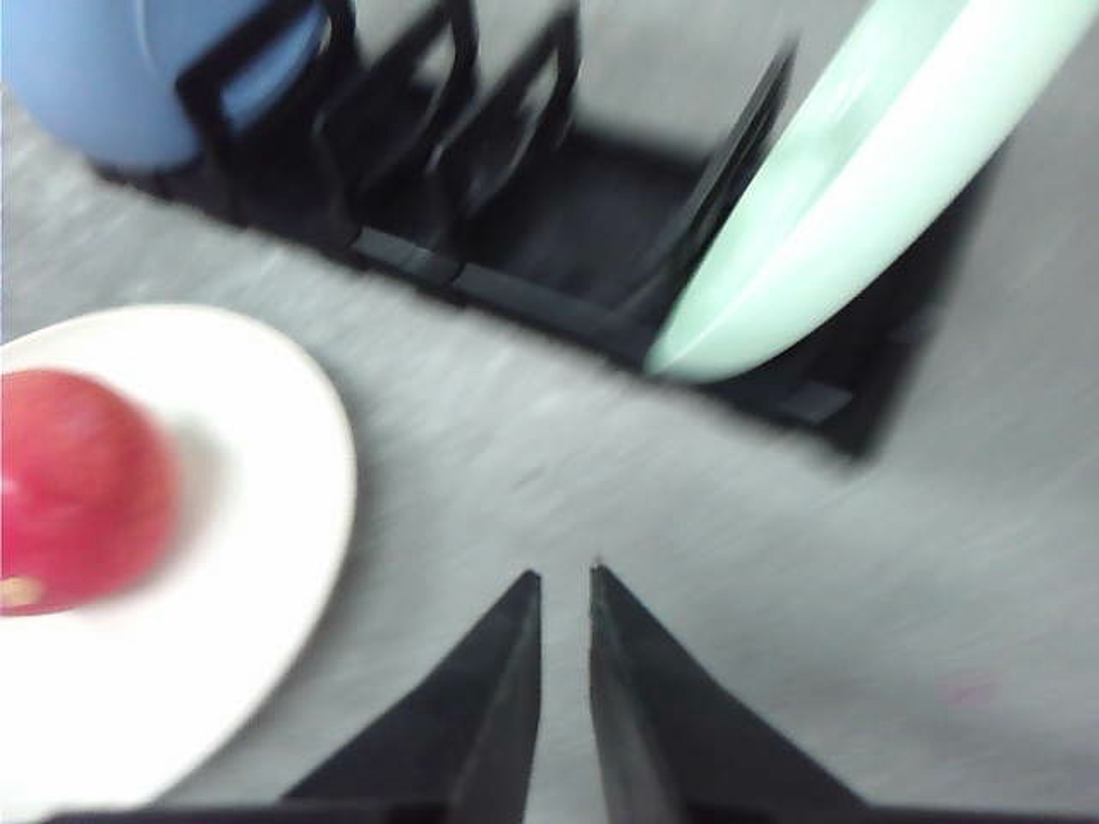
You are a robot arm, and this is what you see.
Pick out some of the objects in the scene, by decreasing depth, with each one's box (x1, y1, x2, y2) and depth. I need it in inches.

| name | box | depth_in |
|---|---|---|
| black dish rack | [98, 0, 984, 455] | 13.8 |
| blue cup | [2, 0, 325, 172] | 11.4 |
| white plate | [0, 306, 355, 822] | 10.0 |
| red apple | [0, 369, 179, 615] | 9.0 |
| light green plate | [646, 0, 1099, 381] | 5.8 |

